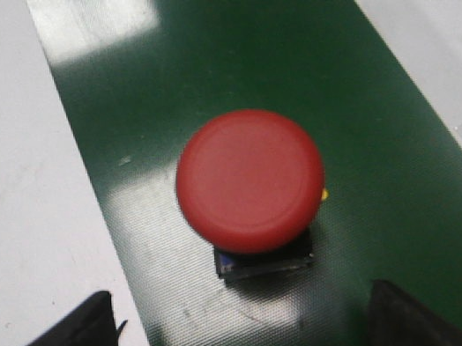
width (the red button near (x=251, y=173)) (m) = 0.030
